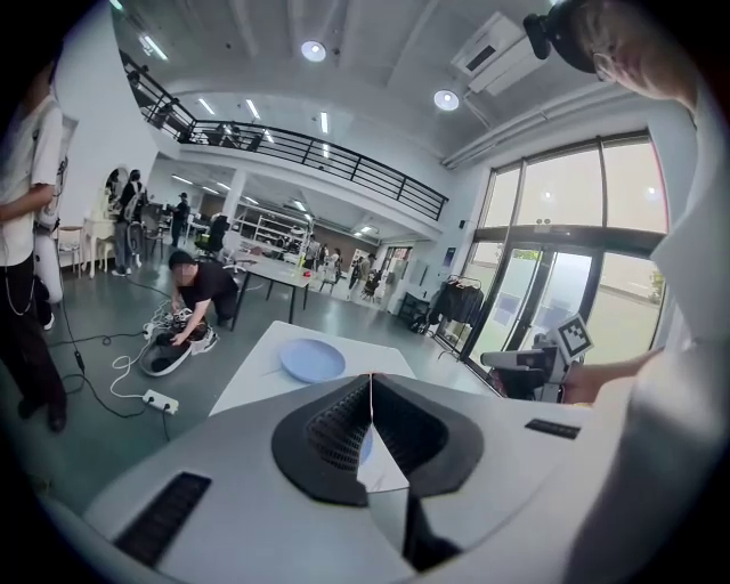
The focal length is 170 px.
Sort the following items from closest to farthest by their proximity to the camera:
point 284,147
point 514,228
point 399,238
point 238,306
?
point 238,306 < point 514,228 < point 284,147 < point 399,238

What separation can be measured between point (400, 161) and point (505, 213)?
9.849ft

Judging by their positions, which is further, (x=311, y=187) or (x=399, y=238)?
(x=399, y=238)

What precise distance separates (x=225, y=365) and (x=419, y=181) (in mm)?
5304

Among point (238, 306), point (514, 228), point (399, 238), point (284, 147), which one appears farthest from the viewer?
point (399, 238)

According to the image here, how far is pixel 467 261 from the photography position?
11.883ft

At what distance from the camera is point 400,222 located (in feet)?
13.514

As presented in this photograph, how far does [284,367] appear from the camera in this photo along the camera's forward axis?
52.8cm

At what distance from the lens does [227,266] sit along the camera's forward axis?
3.225 m

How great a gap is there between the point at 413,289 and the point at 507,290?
2.266 m

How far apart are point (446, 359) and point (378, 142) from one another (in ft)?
17.998

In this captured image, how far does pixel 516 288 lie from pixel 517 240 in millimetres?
890

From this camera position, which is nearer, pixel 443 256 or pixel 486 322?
pixel 486 322

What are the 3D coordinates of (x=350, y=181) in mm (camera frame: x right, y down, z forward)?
(-381, -2503, 3572)

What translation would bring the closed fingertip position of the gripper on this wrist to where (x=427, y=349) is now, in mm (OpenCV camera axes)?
(1130, 1070, 2989)

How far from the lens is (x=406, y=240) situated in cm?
591.8

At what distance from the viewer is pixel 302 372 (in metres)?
0.544

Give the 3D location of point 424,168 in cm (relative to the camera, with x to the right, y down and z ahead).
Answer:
(163.0, -348.3, 416.6)

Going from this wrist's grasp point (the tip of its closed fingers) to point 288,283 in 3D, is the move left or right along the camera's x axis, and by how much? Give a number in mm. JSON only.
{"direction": "left", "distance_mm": 789}

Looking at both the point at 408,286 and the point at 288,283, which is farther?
the point at 408,286

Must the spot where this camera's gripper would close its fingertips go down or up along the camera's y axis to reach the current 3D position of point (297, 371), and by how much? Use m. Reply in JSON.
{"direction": "down", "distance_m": 0.223}

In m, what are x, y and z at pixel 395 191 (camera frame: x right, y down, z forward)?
(0.734, -2.632, 4.153)

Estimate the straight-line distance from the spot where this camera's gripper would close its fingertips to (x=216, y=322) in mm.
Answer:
2338

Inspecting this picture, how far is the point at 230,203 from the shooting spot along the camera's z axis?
128.82 inches

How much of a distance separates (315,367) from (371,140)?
17.600ft

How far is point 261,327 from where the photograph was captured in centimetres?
193.1

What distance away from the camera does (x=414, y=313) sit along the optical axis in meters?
4.218
